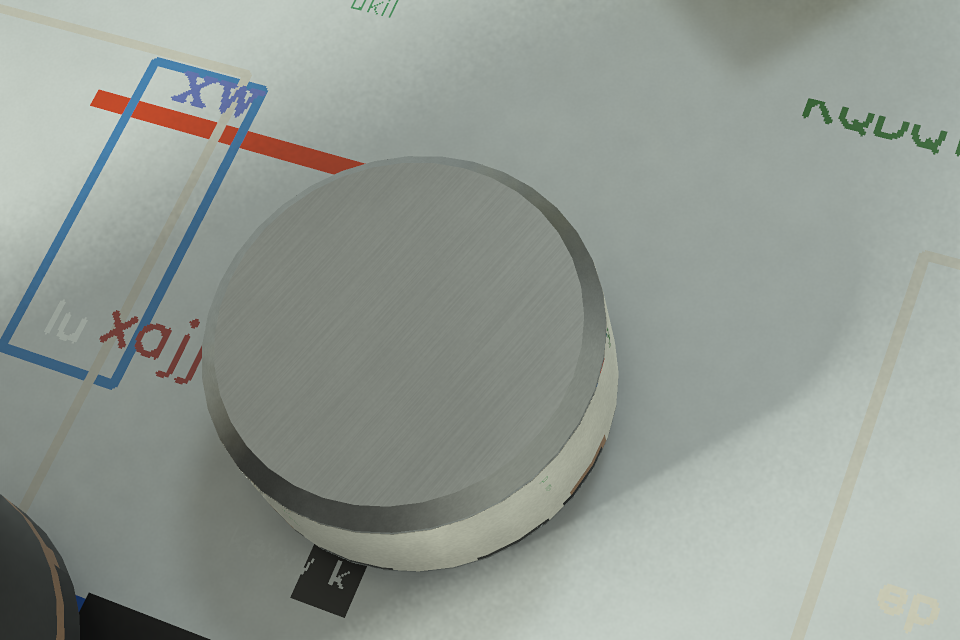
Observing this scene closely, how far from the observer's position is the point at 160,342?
1.267 feet

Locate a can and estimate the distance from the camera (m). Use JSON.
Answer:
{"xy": [413, 363], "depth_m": 0.334}

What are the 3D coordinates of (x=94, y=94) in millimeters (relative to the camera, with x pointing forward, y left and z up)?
(420, 98, 57)

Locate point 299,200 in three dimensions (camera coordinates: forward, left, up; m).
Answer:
(0.355, 0.039, 0.026)

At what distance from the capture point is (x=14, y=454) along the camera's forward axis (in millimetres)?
380

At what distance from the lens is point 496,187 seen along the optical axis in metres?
0.348

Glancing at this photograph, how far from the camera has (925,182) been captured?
0.371 meters

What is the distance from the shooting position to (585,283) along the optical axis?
0.336 m

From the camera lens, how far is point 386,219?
349 millimetres

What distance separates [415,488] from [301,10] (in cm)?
15.2

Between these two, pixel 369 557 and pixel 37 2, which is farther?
pixel 37 2

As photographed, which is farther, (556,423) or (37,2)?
(37,2)

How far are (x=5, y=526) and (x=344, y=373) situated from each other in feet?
0.242

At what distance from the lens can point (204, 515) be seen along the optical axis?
0.366 metres

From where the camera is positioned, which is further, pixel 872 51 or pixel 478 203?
pixel 872 51

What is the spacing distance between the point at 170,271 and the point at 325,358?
0.239 ft

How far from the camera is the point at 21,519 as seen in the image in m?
0.348

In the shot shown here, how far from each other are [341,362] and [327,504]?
3.0 cm
